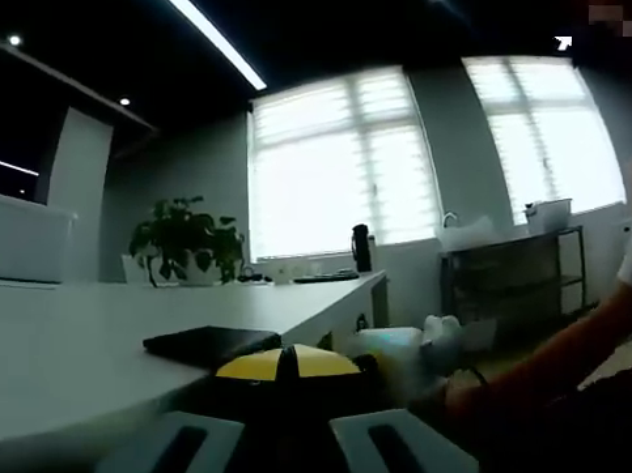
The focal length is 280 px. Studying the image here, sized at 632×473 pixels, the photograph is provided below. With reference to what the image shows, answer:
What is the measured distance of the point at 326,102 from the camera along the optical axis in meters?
2.524

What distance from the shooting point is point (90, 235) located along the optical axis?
2.216 m

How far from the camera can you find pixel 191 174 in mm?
2798

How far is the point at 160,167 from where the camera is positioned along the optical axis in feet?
9.770

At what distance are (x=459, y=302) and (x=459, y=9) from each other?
2.739m

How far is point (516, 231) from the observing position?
1.850m

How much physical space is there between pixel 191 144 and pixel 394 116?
2.274 m

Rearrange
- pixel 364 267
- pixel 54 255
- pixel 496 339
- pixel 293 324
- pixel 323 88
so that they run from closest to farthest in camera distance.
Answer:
pixel 293 324 < pixel 54 255 < pixel 364 267 < pixel 496 339 < pixel 323 88

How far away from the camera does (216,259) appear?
857mm

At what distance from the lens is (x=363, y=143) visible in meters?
2.361

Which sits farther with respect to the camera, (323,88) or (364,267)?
(323,88)

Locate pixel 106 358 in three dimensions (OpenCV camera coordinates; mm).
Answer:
(-85, 54, 82)

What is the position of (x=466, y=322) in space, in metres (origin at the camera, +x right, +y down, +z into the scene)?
(1.038, 0.600, 1.630)

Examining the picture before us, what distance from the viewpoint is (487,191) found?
197.0cm

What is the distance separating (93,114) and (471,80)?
4.190 metres

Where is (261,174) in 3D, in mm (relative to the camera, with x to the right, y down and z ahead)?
(-533, -605, 2610)

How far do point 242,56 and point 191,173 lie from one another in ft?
4.723

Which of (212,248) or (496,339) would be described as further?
(496,339)

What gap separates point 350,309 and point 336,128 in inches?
93.44

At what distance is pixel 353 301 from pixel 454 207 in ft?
6.558

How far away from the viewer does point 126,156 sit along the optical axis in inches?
128.23

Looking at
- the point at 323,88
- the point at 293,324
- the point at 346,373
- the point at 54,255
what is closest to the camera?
the point at 346,373

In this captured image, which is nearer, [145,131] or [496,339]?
[496,339]
